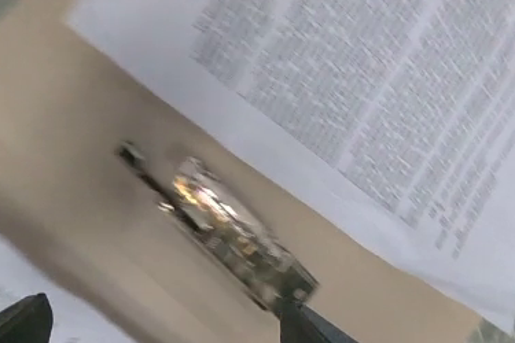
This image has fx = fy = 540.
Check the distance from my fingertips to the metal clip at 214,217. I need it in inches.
4.9 in.
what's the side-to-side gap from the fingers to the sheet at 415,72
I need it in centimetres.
Right by 12.8 cm.
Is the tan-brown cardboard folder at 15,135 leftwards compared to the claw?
Yes.
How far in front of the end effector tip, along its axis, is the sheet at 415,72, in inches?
6.9 in.
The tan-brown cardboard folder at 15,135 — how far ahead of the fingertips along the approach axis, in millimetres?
107 mm.
